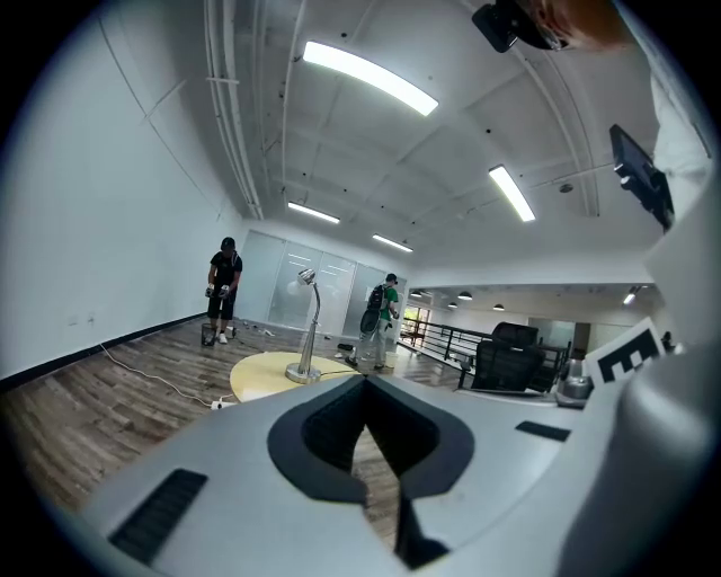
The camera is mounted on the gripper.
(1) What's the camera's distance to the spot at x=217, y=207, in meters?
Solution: around 2.666 m
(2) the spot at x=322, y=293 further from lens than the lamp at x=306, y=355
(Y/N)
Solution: Y
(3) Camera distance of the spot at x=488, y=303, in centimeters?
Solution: around 620.2 cm
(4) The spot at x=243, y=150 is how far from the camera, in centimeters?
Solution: around 182.4 cm
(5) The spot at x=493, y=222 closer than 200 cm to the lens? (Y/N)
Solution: N
